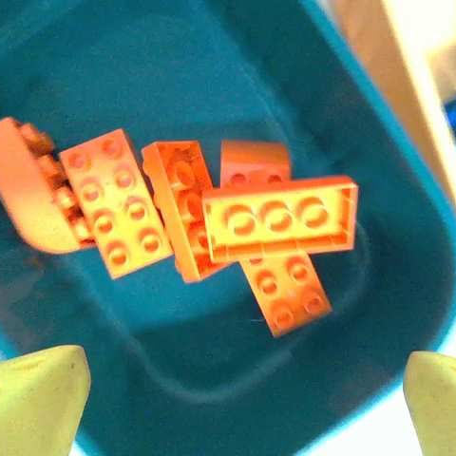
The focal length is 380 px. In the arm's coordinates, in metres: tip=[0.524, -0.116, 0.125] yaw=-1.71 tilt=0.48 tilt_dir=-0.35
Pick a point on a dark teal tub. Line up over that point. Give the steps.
Dark teal tub: at (195, 379)
Spot straight below the gripper: (226, 298)
Offset right in the picture ≈ -0.015 m
Offset up in the picture ≈ -0.043 m
Picture right, in the arm's axes = (cos(yaw), sin(yaw)) = (cos(-1.71), sin(-1.71)) = (-0.139, -0.990)
Picture up, in the arm's axes = (-sin(yaw), cos(yaw)) = (0.990, -0.139)
Move = offset right * picture right + offset up * picture up = -0.015 * (-0.139, -0.990) + (-0.043) * (0.990, -0.139) = (-0.040, 0.021) m
Target = tip + move = (0.524, -0.116) + (-0.040, 0.021) = (0.484, -0.095) m
Distance to move = sqrt((-0.040)^2 + 0.021^2) = 0.045 m
Lined up to begin with (within 0.02 m)? 0.045 >= 0.02, so no
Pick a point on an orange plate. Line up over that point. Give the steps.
Orange plate: at (28, 180)
Spot straight below the gripper: (226, 298)
Offset right in the picture ≈ -0.087 m
Offset up in the picture ≈ 0.057 m
Picture right, in the arm's axes = (cos(yaw), sin(yaw)) = (cos(-1.71), sin(-1.71)) = (-0.139, -0.990)
Picture up, in the arm's axes = (-sin(yaw), cos(yaw)) = (0.990, -0.139)
Move = offset right * picture right + offset up * picture up = -0.087 * (-0.139, -0.990) + 0.057 * (0.990, -0.139) = (0.069, 0.078) m
Target = tip + move = (0.524, -0.116) + (0.069, 0.078) = (0.593, -0.038) m
Distance to move = sqrt(0.069^2 + 0.078^2) = 0.104 m
Lined up to begin with (within 0.02 m)? 0.104 >= 0.02, so no
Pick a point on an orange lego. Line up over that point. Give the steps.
Orange lego: at (102, 166)
Spot straight below the gripper: (226, 298)
Offset right in the picture ≈ -0.058 m
Offset up in the picture ≈ 0.065 m
Picture right, in the arm's axes = (cos(yaw), sin(yaw)) = (cos(-1.71), sin(-1.71)) = (-0.139, -0.990)
Picture up, in the arm's axes = (-sin(yaw), cos(yaw)) = (0.990, -0.139)
Move = offset right * picture right + offset up * picture up = -0.058 * (-0.139, -0.990) + 0.065 * (0.990, -0.139) = (0.072, 0.048) m
Target = tip + move = (0.524, -0.116) + (0.072, 0.048) = (0.596, -0.068) m
Distance to move = sqrt(0.072^2 + 0.048^2) = 0.087 m
Lined up to begin with (within 0.02 m)? 0.087 >= 0.02, so no
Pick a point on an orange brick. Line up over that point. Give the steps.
Orange brick: at (309, 214)
Spot straight below the gripper: (226, 298)
Offset right in the picture ≈ 0.035 m
Offset up in the picture ≈ 0.043 m
Picture right, in the arm's axes = (cos(yaw), sin(yaw)) = (cos(-1.71), sin(-1.71)) = (-0.139, -0.990)
Picture up, in the arm's axes = (-sin(yaw), cos(yaw)) = (0.990, -0.139)
Move = offset right * picture right + offset up * picture up = 0.035 * (-0.139, -0.990) + 0.043 * (0.990, -0.139) = (0.038, -0.041) m
Target = tip + move = (0.524, -0.116) + (0.038, -0.041) = (0.562, -0.157) m
Distance to move = sqrt(0.038^2 + (-0.041)^2) = 0.056 m
Lined up to begin with (within 0.02 m)? 0.056 >= 0.02, so no
